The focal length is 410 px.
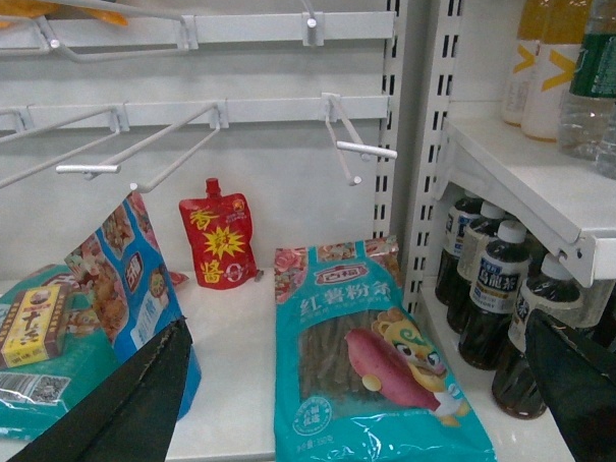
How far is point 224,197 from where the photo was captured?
0.587 m

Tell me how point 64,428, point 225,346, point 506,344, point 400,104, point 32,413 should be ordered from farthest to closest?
point 400,104 → point 225,346 → point 506,344 → point 32,413 → point 64,428

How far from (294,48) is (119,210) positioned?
30.7cm

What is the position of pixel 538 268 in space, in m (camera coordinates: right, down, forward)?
(0.255, 0.041, 0.441)

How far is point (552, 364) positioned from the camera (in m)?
0.088

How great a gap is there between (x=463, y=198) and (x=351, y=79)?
242 mm

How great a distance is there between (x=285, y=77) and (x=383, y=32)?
13.6 centimetres

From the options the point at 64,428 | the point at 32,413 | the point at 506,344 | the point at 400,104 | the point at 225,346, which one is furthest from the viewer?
the point at 400,104

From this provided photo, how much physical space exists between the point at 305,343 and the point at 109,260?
24.5cm

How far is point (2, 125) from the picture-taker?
0.541 m

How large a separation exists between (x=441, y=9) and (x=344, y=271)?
0.370m

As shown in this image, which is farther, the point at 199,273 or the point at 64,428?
the point at 199,273

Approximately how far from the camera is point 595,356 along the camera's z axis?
0.255ft

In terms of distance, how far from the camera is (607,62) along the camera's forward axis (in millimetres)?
365

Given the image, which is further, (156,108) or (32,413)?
(156,108)

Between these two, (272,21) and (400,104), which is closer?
(272,21)

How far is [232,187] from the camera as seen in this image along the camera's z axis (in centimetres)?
62.3

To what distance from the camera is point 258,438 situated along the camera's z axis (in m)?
0.402

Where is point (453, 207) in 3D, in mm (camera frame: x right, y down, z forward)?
(220, -36, 612)

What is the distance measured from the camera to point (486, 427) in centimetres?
46.2

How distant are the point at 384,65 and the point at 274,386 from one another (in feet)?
1.441

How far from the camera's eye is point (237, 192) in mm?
627

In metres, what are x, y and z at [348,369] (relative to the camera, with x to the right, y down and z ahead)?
(0.043, 0.148, 0.426)
